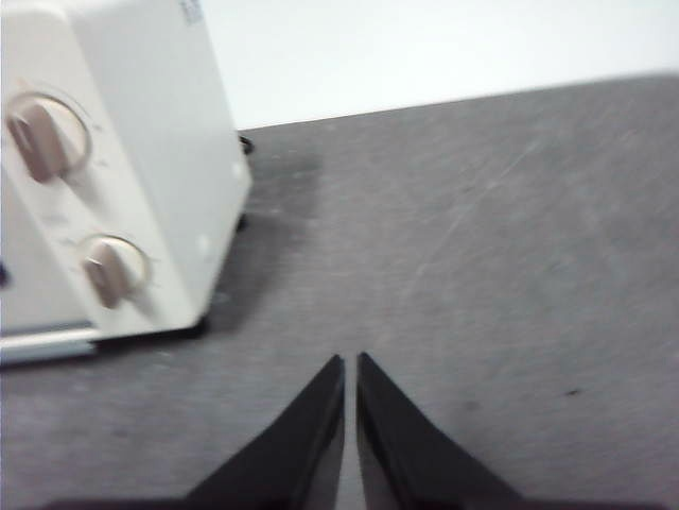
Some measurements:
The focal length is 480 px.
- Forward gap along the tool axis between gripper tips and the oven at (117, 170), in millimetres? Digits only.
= 132
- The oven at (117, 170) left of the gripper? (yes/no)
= Yes.
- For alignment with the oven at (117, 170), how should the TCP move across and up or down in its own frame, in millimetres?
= 114 to the left / 25 up
